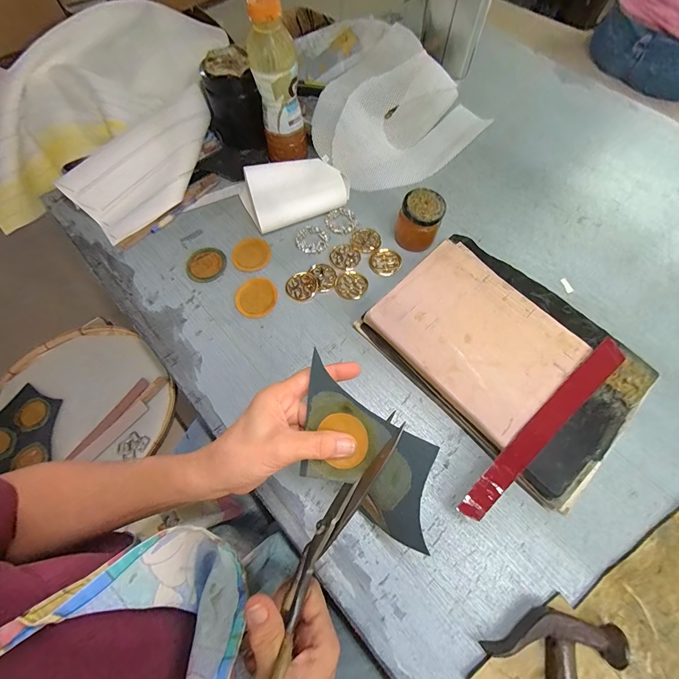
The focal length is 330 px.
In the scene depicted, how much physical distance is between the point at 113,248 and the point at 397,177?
1.532 ft

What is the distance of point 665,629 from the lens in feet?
1.026

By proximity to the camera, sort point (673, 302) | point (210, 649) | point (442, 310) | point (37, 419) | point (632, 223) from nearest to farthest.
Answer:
point (210, 649)
point (442, 310)
point (673, 302)
point (632, 223)
point (37, 419)

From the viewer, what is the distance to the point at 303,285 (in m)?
0.472

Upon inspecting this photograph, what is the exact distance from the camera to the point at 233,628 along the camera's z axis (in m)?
0.232

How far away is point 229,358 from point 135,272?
20.6cm

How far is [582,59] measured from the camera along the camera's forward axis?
1078 millimetres

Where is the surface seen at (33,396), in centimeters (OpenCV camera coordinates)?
(-59.1, 11.0, 63.5)

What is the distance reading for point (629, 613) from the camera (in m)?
0.318

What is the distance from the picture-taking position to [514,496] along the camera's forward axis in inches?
14.27

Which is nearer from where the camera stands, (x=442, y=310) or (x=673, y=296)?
(x=442, y=310)

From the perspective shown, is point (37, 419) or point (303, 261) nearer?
point (303, 261)

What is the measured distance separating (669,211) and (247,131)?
704 mm

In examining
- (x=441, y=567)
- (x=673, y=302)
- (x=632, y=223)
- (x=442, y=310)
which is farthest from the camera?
(x=632, y=223)

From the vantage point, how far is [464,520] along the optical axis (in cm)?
35.6

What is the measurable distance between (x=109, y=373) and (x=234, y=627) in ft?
1.908

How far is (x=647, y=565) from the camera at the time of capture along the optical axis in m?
0.334

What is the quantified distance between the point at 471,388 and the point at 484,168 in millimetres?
399

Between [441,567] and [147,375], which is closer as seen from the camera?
[441,567]

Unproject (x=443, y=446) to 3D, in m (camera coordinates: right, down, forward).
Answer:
(0.122, 0.126, 0.387)

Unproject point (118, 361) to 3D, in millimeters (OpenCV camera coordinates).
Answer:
(-443, 44, 659)

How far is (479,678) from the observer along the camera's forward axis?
30.0 centimetres

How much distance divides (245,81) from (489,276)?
1.526 ft
